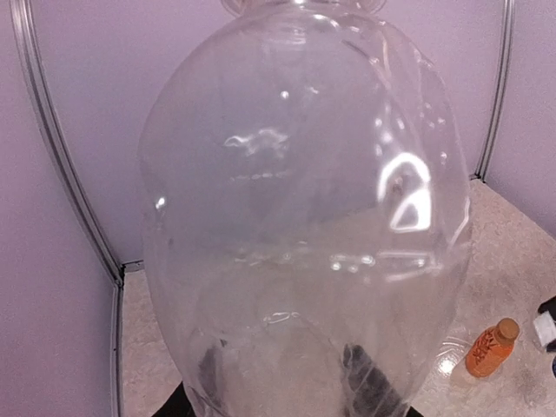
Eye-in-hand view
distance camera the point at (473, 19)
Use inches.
23.9 inches.

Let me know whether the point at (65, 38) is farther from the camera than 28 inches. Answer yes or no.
no

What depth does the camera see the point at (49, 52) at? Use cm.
Depth: 38.7 centimeters.

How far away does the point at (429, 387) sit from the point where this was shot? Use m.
It's 0.401 meters away.

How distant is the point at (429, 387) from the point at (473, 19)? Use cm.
Straight line: 88.2 centimeters.

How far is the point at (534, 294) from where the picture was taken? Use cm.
The point at (534, 294) sits about 50.3 centimeters away.

